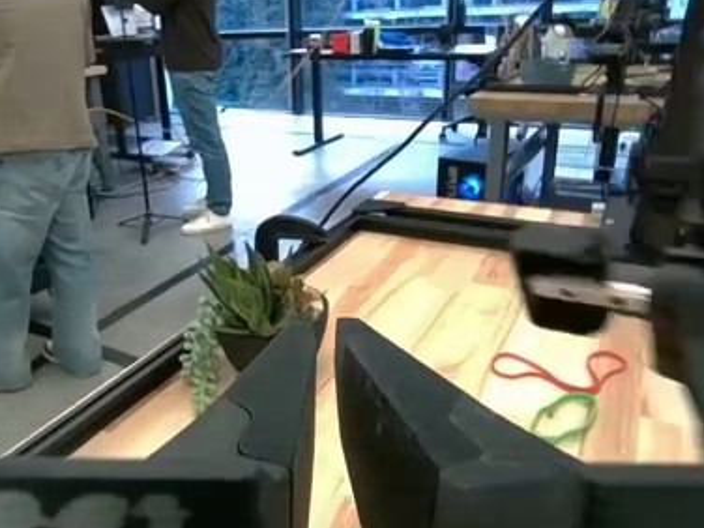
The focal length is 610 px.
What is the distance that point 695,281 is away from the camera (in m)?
0.23

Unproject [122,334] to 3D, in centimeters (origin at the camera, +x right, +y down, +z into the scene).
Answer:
(-94.5, 29.0, 240.8)

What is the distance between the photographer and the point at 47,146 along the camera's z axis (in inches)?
65.94

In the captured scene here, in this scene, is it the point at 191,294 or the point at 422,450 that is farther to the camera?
the point at 191,294

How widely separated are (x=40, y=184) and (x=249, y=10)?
4.03 m

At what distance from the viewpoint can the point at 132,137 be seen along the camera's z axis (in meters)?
4.78

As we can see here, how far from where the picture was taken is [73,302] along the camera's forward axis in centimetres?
208.9

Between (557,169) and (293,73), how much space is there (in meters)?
2.75

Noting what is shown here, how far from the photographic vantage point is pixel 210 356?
1.678 feet

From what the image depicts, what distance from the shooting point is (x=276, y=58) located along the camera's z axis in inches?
211.71

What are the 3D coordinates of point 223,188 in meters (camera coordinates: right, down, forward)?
(-0.749, -0.440, 3.448)

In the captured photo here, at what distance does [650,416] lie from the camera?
49.3cm

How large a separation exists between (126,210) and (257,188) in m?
0.92

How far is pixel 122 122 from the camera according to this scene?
4493 mm

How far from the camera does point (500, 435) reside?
69 millimetres

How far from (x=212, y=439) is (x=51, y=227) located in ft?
7.10

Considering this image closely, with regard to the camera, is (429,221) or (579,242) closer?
(579,242)

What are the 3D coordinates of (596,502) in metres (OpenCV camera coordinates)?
(0.015, 0.014, 0.039)

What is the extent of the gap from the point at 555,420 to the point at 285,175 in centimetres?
416.6

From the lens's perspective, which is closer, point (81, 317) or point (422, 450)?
point (422, 450)

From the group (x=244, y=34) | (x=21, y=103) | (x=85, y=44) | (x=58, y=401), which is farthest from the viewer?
(x=244, y=34)

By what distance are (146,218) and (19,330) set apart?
1.79 meters

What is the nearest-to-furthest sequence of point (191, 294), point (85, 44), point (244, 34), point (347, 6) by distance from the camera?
point (85, 44), point (191, 294), point (347, 6), point (244, 34)
